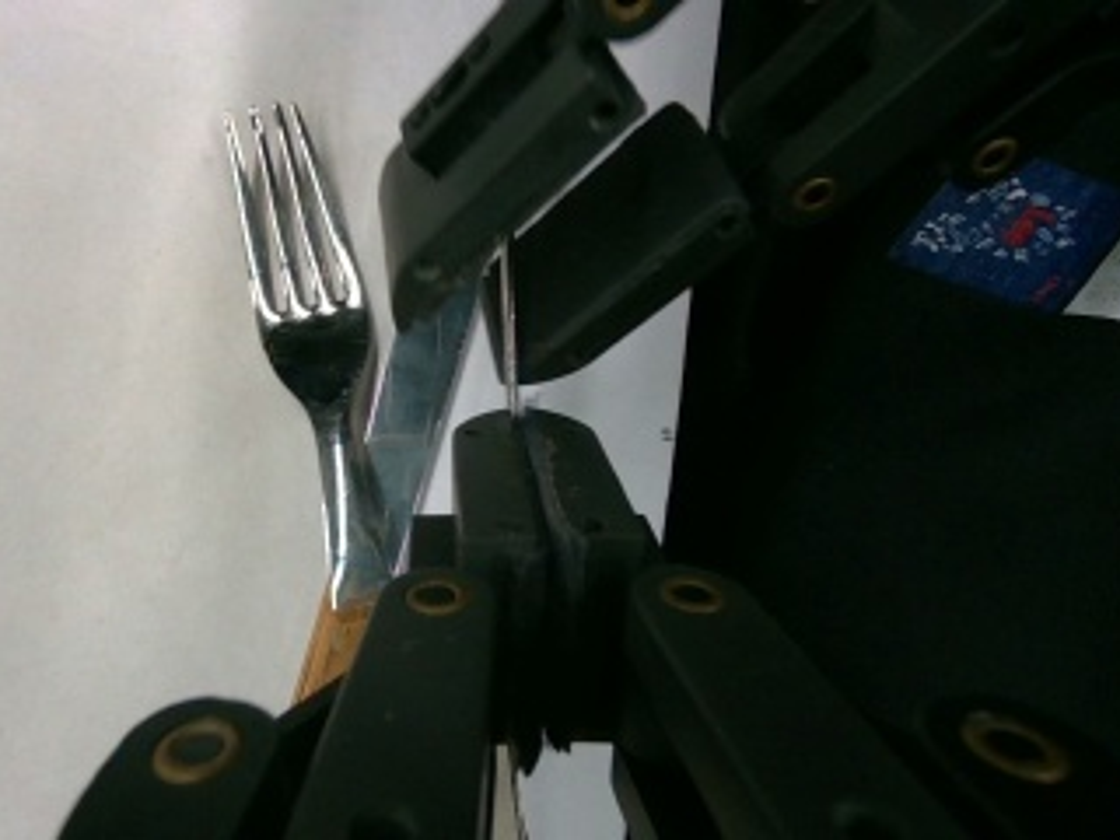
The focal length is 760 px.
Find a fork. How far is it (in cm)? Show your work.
Pixel: (313, 320)
Endpoints: (271, 365), (373, 339)
Span in the image = sqrt((373 - 271)^2 + (365 - 339)^2) = 105 px
Physical span: about 2.2 cm
Depth = focal length * physical span / span in the image = 760 * 2.2 / 105 = 15.9 cm
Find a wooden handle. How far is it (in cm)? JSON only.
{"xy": [337, 631], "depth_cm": 14.6}
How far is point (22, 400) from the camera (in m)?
0.16
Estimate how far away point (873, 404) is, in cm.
20.2
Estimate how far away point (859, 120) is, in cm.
10.2
